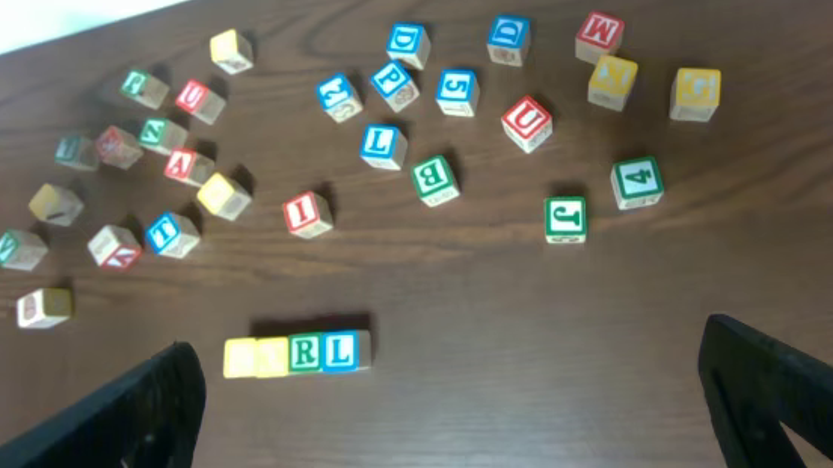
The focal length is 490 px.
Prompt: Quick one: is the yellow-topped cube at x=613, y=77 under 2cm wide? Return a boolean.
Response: False

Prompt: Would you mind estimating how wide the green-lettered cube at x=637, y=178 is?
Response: 3.4cm, roughly.

